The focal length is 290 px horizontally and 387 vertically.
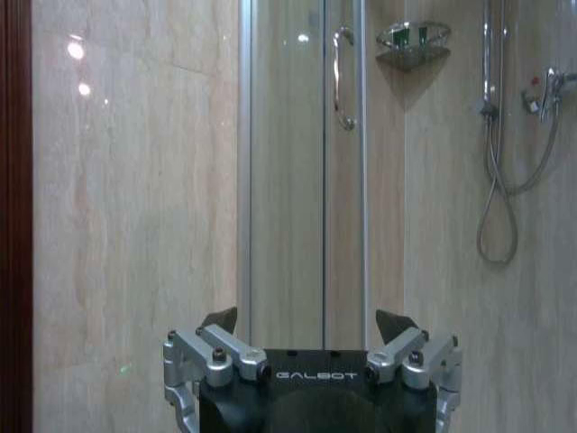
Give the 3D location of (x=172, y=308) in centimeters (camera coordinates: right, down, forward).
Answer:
(-33.9, 19.3, 81.8)

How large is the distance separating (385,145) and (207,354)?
4.283 ft

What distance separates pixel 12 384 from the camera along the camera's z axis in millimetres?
631

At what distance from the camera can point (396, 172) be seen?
53.28 inches

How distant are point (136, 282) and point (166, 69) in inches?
17.44

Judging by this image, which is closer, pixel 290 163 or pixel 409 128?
pixel 290 163

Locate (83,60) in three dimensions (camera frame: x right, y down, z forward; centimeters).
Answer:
(-51.2, -28.3, 71.0)

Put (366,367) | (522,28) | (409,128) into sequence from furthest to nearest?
(409,128), (522,28), (366,367)

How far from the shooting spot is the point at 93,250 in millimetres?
717

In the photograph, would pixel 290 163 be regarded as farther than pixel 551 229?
No

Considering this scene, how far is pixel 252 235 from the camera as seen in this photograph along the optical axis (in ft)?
2.987

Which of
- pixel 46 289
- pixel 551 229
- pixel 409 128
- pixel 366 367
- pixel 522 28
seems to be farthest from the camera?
pixel 409 128

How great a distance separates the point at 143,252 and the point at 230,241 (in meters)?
0.243

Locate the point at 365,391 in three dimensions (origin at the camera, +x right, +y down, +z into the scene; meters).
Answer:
(0.029, 0.052, 0.116)

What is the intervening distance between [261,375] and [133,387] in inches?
32.16

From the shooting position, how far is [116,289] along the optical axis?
29.27 inches

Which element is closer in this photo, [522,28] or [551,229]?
[551,229]

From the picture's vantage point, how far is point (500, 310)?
1043 millimetres

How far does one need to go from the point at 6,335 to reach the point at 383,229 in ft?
4.019

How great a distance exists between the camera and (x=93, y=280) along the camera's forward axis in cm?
71.7

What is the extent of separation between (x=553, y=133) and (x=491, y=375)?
0.653 meters

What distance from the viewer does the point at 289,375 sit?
0.123 meters

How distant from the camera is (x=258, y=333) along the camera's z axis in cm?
87.7
